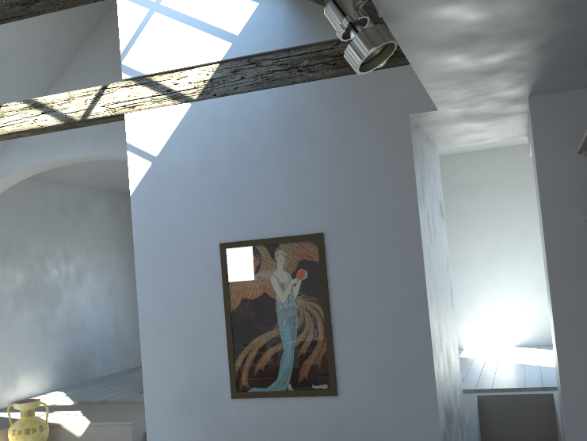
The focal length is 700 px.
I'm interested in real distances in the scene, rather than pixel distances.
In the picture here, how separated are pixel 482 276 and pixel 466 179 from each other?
147cm

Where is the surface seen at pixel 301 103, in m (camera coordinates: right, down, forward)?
(0.05, -0.77, 4.66)

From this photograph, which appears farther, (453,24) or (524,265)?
(524,265)

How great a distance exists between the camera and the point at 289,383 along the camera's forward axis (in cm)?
459

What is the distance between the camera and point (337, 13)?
267 centimetres

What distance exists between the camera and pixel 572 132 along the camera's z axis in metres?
4.13

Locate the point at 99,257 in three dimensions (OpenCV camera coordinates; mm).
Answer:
(-3076, 584, 11138)

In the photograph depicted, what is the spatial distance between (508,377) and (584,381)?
376 centimetres

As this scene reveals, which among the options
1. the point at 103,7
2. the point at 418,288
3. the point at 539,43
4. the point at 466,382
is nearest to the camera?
the point at 539,43

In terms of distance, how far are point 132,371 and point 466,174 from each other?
6066mm

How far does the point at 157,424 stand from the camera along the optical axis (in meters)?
4.89

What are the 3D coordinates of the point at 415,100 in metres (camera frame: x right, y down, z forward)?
(0.77, -0.76, 4.43)

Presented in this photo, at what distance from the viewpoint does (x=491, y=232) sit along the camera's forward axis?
10.4 metres

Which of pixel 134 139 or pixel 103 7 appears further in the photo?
pixel 103 7

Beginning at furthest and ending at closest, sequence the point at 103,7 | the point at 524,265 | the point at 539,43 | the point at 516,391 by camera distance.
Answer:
1. the point at 524,265
2. the point at 516,391
3. the point at 103,7
4. the point at 539,43

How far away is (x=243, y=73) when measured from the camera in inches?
190

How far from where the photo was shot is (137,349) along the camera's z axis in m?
11.9

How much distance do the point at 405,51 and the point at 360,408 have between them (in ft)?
7.71

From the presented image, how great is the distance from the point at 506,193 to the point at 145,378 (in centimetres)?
706

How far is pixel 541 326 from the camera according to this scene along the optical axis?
10159mm

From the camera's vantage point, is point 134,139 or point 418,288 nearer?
point 418,288

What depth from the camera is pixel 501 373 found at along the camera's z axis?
26.1ft

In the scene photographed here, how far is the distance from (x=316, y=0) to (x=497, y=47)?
1727 mm
